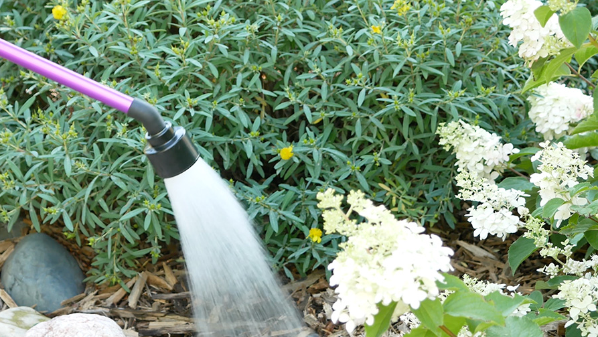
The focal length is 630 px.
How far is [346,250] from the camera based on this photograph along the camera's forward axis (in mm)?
1064

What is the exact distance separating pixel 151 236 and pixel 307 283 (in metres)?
0.67

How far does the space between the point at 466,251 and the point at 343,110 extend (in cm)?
84

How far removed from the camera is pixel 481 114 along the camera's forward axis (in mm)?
2849

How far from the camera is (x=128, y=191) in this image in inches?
99.0

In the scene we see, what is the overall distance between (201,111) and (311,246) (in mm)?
690

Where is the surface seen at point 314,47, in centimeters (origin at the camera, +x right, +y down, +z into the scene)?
(7, -53, 278)

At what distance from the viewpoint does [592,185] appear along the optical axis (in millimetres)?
2132

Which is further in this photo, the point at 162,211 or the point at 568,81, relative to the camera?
the point at 568,81

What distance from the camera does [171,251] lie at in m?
2.86

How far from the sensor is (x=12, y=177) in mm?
2477

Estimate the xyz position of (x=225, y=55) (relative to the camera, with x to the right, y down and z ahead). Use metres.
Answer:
(-0.30, -0.46, 2.59)

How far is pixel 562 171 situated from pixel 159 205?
1429 millimetres

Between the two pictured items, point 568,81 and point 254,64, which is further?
point 568,81

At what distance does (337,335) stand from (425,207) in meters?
0.66

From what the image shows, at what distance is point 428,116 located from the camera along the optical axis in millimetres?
2672

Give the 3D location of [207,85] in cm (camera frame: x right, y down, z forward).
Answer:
(-39, -35, 267)

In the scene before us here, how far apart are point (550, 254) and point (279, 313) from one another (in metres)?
1.25

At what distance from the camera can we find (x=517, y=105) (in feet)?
9.76

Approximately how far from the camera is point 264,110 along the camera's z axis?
9.10ft
